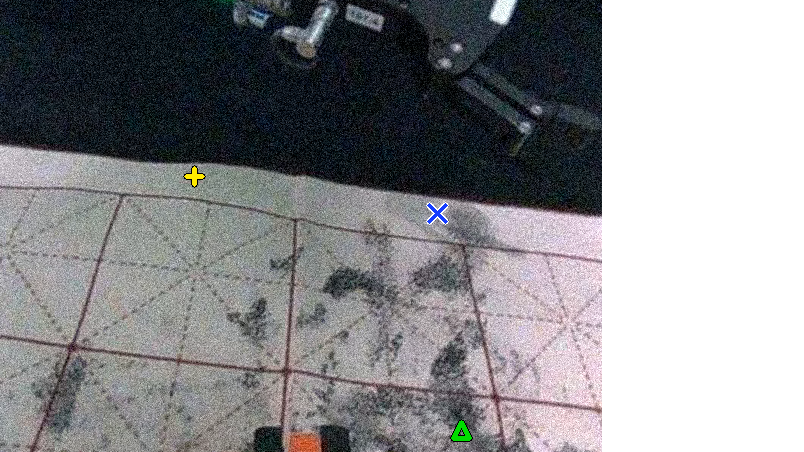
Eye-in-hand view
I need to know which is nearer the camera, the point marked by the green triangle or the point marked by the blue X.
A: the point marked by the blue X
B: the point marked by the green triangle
B
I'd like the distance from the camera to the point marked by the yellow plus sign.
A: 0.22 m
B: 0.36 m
B
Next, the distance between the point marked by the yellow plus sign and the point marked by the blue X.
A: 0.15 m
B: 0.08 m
A
